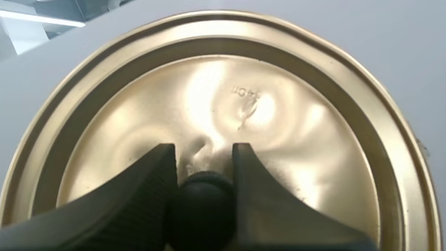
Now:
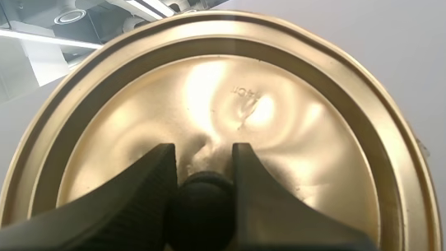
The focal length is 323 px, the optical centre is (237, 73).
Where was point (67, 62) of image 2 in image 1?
[50, 39]
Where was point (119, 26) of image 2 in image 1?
[104, 3]
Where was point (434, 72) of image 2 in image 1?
[423, 40]
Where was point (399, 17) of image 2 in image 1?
out of view
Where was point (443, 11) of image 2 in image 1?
out of view
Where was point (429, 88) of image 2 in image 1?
[418, 57]
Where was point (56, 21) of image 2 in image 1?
out of view
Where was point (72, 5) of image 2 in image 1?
out of view
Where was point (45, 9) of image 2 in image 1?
out of view
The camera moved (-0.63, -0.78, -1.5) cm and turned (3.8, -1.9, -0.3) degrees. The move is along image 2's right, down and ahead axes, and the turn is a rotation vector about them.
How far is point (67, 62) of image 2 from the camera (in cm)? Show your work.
In image 1: (50, 39)
Lens distortion: small
Without the rotation = (50, 39) rotated by (-3.8, 1.9, 0.3) degrees = (65, 60)
Parallax in x = 65 − 67 = -2 px, too small to triangulate
Depth by eye ≈ 293.9 cm
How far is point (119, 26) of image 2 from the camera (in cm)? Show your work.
In image 1: (104, 3)
Lens distortion: small
Without the rotation = (104, 3) rotated by (-3.8, 1.9, 0.3) degrees = (118, 25)
Parallax in x = 118 − 119 = -1 px, too small to triangulate
Depth by eye ≈ 298.7 cm
